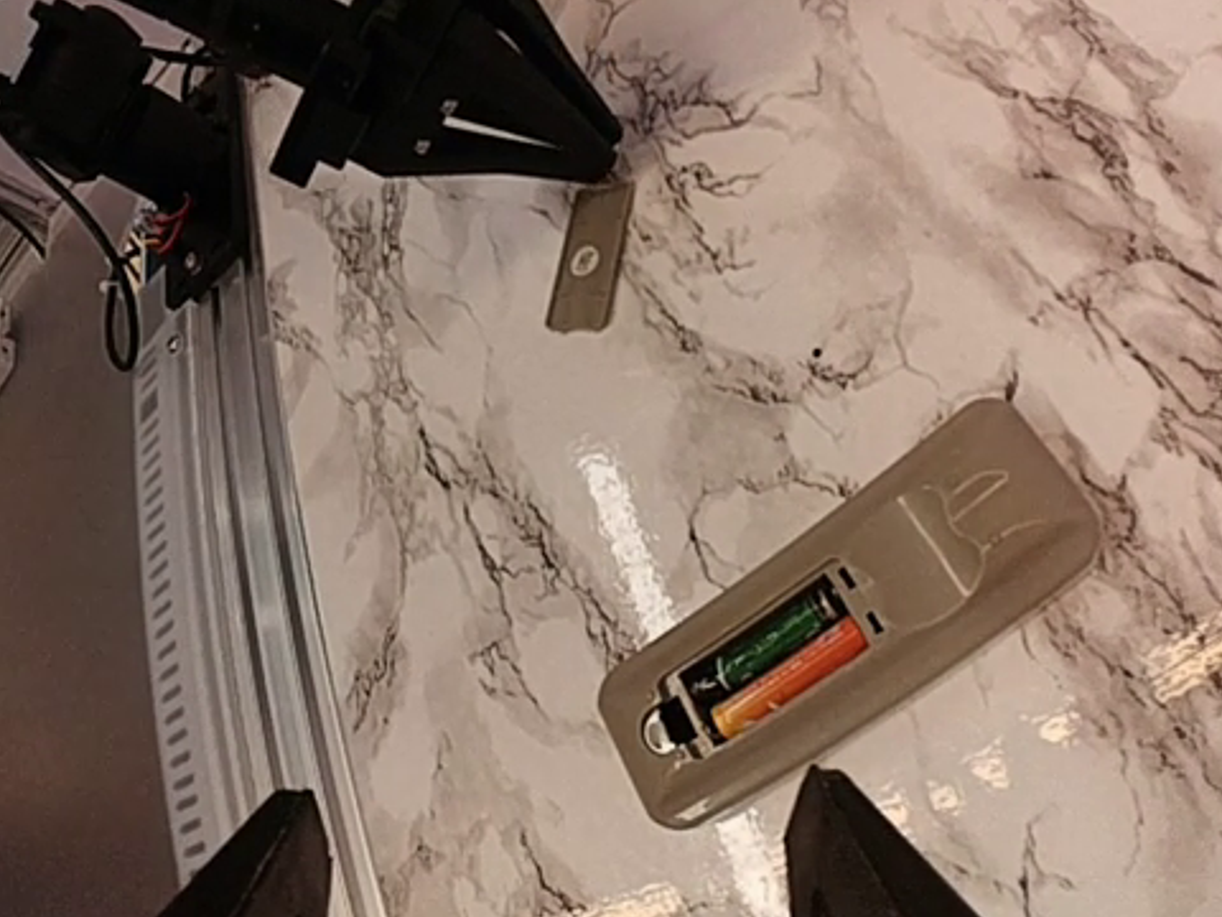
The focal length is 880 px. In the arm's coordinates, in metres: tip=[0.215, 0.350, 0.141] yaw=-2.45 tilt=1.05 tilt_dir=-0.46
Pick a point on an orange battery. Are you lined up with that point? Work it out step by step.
Orange battery: pixel (841, 645)
Spot straight below the gripper: (860, 784)
Gap right in the picture: about 0.003 m
Gap up in the picture: about 0.034 m
Picture right, in the arm's axes = (cos(yaw), sin(yaw)) = (cos(-2.45), sin(-2.45)) = (-0.770, -0.638)
Picture up, in the arm's axes = (-sin(yaw), cos(yaw)) = (0.638, -0.770)
Move = gap right * picture right + gap up * picture up = 0.003 * (-0.770, -0.638) + 0.034 * (0.638, -0.770) = (0.019, -0.028) m
Goal = tip + move = (0.215, 0.350) + (0.019, -0.028) = (0.234, 0.322) m
Distance to move = sqrt(0.019^2 + (-0.028)^2) = 0.034 m
Lined up (within 0.02 m)? 0.034 >= 0.02, so no
